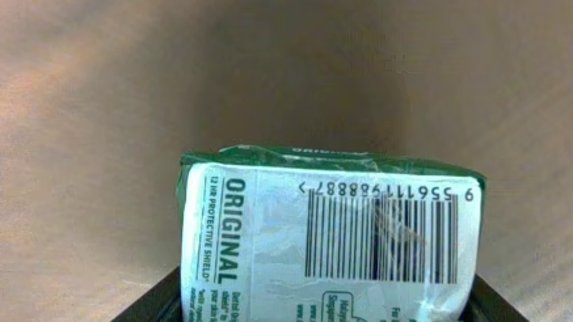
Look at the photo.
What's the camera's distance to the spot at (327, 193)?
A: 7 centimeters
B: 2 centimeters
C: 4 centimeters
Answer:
A
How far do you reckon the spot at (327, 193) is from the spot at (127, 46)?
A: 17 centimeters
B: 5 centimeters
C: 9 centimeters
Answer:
C
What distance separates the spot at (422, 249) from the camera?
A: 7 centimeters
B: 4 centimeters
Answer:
A
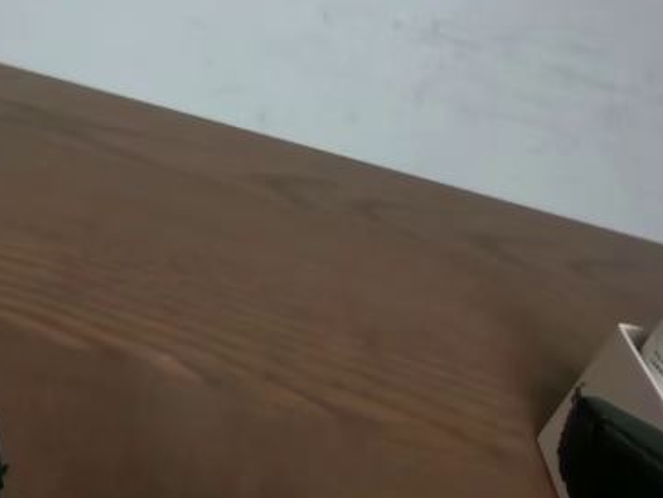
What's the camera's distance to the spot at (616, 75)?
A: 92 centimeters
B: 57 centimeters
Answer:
B
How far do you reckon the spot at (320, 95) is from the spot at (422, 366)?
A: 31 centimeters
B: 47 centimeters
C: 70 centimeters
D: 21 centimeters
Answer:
A
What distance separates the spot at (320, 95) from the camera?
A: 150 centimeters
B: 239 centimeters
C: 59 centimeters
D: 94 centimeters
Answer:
C
